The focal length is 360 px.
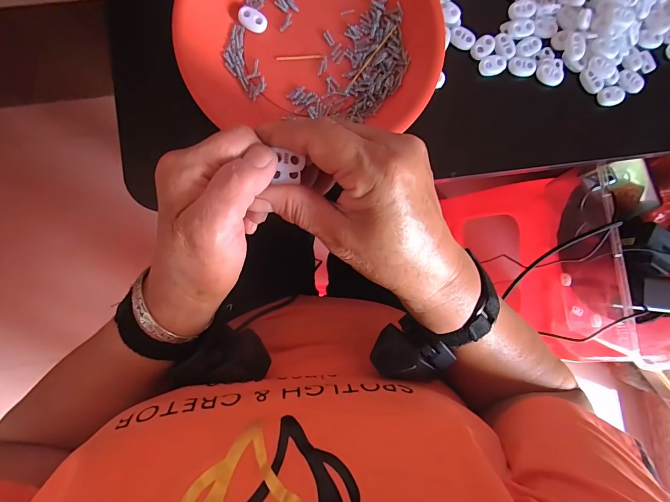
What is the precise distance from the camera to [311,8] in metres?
0.285

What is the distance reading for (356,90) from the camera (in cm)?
28.4

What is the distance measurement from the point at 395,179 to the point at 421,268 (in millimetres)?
57

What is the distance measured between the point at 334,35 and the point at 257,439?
0.952 feet

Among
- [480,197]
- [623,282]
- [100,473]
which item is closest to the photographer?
[100,473]

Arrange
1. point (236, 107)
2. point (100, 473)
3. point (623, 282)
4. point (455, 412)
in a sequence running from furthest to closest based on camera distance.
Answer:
1. point (623, 282)
2. point (236, 107)
3. point (455, 412)
4. point (100, 473)

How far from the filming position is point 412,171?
17.5 cm

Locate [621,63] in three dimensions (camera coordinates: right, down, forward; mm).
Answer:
(243, -160, 303)

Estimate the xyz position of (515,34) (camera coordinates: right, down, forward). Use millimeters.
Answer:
(149, -179, 294)

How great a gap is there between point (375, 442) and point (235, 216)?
13.4 cm

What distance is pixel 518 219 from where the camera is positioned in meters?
0.647

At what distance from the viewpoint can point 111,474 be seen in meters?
0.170

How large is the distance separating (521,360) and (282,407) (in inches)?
7.23

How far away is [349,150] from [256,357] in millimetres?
151

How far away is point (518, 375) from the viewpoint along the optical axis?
0.269 metres

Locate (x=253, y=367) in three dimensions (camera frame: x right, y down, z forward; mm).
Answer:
(-54, 77, 235)

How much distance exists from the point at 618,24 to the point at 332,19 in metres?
0.232

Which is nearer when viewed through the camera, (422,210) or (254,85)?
(422,210)

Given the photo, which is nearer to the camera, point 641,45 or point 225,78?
point 225,78

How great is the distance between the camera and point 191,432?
18.8 centimetres

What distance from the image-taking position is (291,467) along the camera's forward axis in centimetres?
17.0

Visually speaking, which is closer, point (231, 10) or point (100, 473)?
point (100, 473)

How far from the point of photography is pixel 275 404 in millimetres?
202
